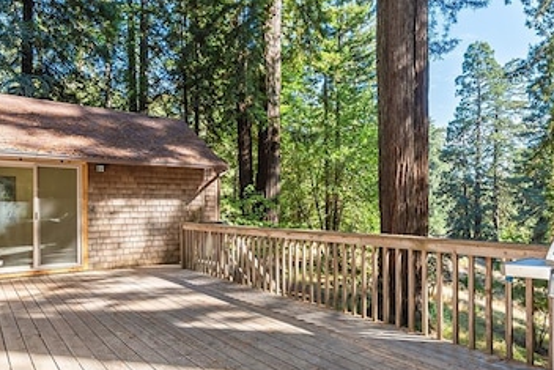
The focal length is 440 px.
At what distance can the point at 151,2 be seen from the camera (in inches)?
583

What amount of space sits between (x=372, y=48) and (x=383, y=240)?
13.0 m

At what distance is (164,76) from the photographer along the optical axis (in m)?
14.8

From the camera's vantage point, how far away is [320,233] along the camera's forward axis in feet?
17.1

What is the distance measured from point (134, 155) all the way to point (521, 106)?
20005mm

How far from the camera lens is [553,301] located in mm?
2606

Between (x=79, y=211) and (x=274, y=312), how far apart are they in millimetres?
4686

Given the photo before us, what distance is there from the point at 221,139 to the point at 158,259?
6.87 metres

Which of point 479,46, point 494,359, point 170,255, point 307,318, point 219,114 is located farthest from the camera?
point 479,46

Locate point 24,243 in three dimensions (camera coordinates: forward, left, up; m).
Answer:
(7.45, 4.17, -0.96)

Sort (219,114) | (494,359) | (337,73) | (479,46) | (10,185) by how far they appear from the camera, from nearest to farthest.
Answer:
(494,359) → (10,185) → (219,114) → (337,73) → (479,46)

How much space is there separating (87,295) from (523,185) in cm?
2054

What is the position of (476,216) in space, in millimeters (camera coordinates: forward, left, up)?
(21786, -10070, -1584)

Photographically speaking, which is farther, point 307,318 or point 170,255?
point 170,255

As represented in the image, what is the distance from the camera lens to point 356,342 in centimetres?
392

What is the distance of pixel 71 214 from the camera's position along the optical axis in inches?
312

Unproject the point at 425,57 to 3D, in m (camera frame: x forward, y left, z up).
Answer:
(5.30, -1.83, 1.56)

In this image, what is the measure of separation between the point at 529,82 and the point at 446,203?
13774mm

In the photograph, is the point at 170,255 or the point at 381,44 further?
the point at 170,255

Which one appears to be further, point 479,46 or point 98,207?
point 479,46

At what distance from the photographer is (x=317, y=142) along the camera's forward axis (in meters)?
16.2

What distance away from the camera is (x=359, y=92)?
16244 mm

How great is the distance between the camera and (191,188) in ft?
30.8
